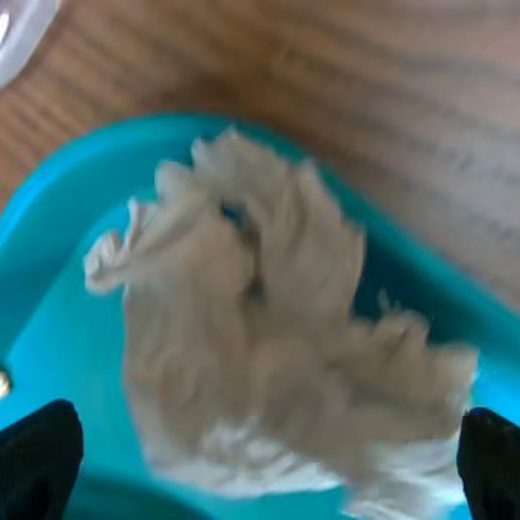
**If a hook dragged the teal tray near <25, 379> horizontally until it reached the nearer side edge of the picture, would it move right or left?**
left

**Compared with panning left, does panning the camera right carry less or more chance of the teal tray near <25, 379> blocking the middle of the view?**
less

